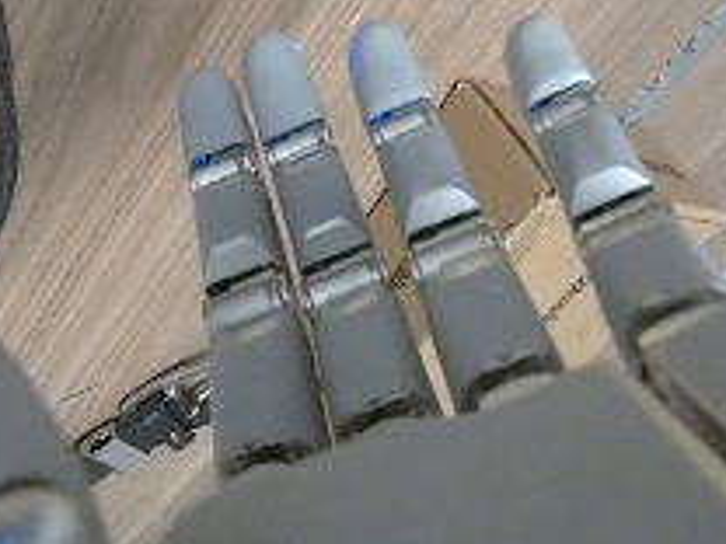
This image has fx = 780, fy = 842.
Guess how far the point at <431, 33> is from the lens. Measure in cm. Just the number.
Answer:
31.8
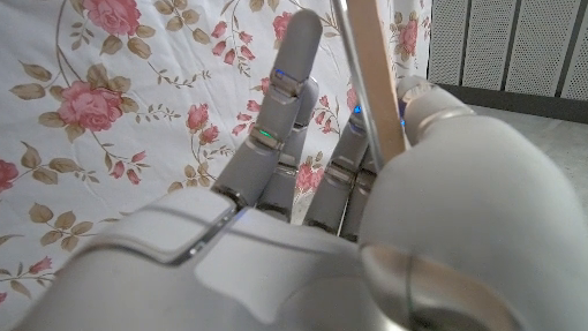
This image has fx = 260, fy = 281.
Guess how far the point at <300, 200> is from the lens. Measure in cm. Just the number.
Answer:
57.1
